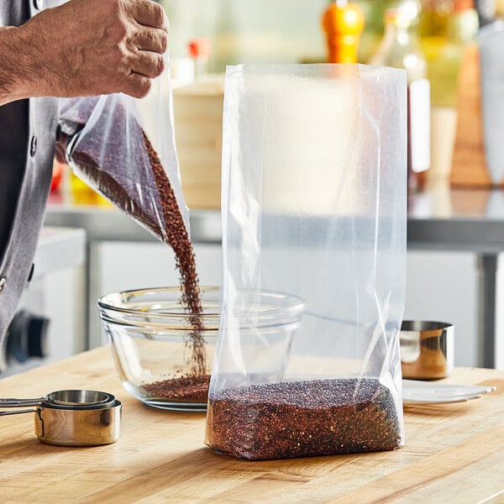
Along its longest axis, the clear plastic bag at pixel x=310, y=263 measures 0.33 meters.
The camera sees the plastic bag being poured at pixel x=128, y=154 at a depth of 1.59 meters.
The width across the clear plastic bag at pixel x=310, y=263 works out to 0.15 meters.
